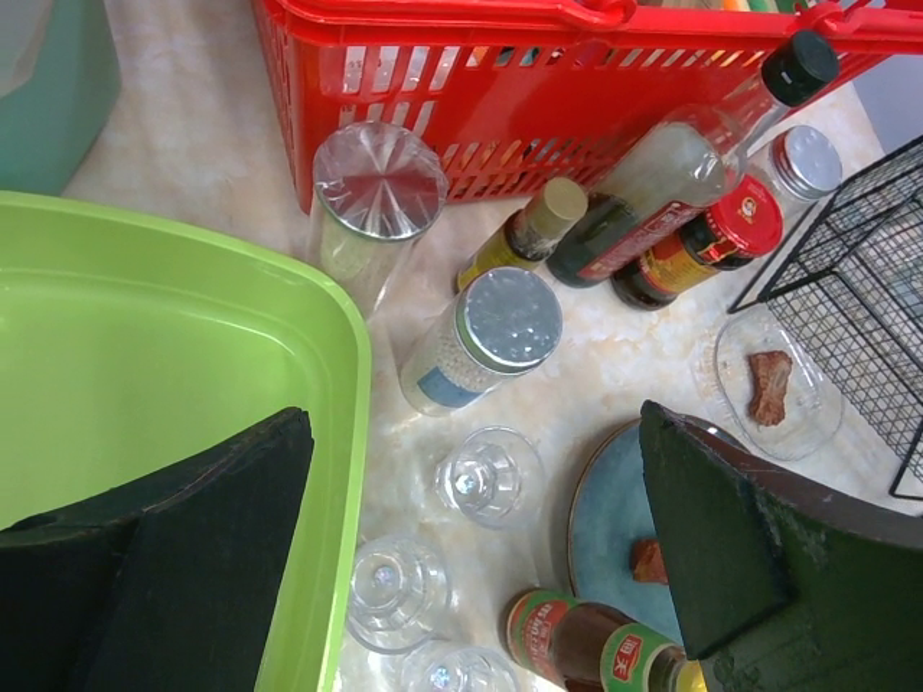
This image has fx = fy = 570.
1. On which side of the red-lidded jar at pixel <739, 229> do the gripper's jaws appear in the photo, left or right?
Left.
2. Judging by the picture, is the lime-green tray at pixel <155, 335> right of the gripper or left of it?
Left.
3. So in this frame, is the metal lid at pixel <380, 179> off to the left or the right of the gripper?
Left.
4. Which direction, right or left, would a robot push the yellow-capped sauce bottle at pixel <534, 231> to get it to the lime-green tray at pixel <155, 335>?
Left.
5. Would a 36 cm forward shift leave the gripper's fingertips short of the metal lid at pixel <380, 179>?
No.
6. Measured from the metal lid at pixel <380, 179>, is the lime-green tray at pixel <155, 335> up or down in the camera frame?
Down.
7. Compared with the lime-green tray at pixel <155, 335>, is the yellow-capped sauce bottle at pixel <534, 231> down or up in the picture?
Up.
